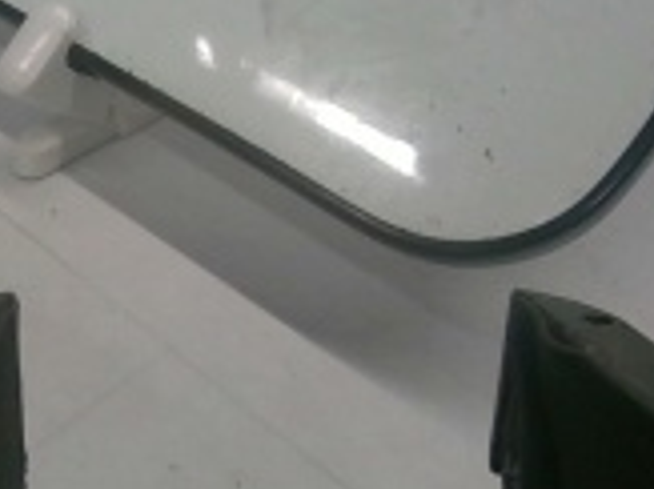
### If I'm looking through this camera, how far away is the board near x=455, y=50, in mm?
165 mm

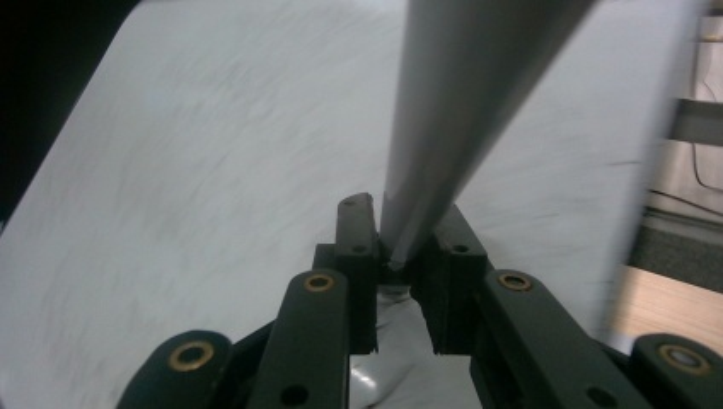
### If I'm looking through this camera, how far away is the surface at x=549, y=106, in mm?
118 mm

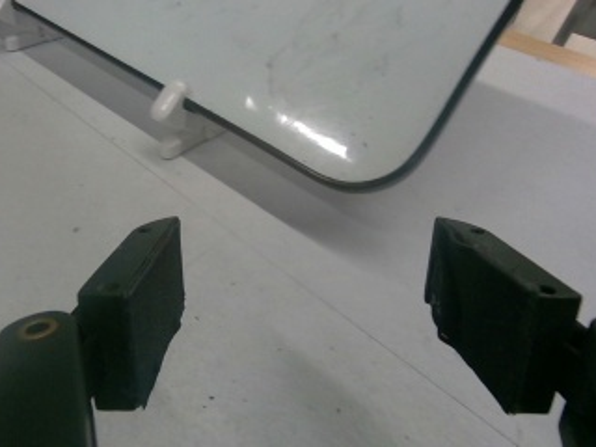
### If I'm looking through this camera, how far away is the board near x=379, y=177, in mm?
163 mm

